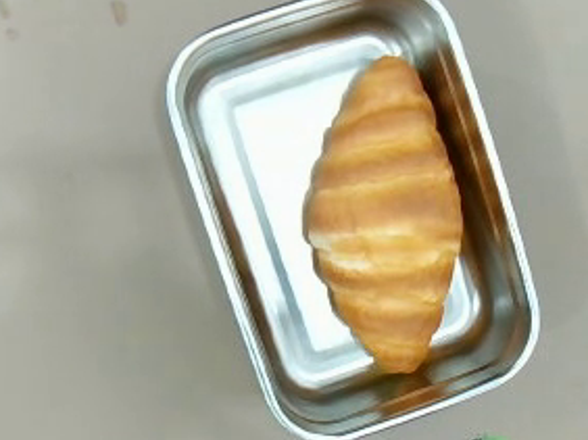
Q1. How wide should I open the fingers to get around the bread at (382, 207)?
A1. 2.7 in.

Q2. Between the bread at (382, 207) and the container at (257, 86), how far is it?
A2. 3.4 in.

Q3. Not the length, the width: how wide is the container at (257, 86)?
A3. 5.2 in.

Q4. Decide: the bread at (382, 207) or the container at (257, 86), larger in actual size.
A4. The container.

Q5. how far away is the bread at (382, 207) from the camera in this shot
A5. 12.7 in.

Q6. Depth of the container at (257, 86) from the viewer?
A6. 14.0 in.

